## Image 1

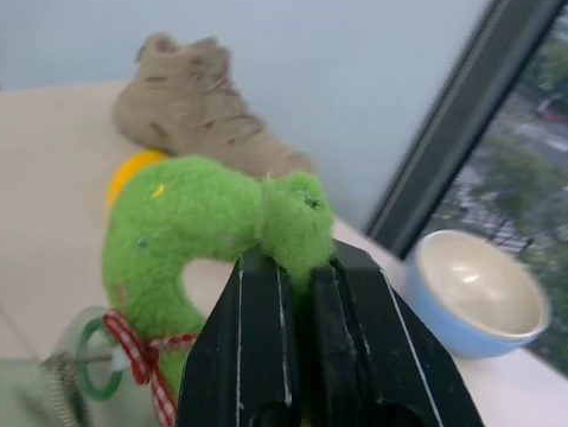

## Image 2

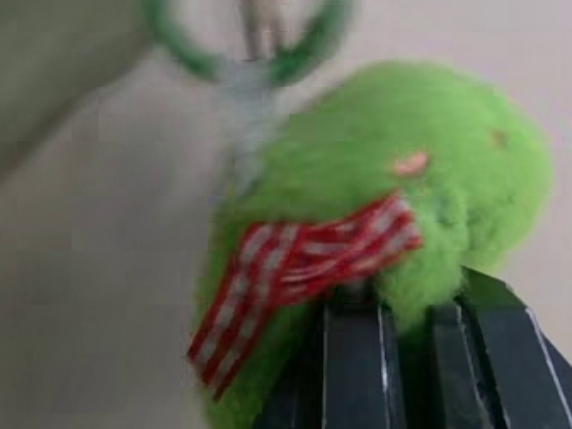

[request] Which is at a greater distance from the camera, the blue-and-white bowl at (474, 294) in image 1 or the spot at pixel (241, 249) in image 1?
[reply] the blue-and-white bowl at (474, 294) in image 1
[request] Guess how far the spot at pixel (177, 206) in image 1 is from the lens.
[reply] 105 millimetres
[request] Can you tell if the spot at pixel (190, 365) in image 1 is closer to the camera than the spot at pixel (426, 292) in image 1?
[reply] yes
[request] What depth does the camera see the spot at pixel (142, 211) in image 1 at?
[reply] 108 millimetres
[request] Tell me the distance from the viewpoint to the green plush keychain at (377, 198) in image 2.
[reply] 79 millimetres
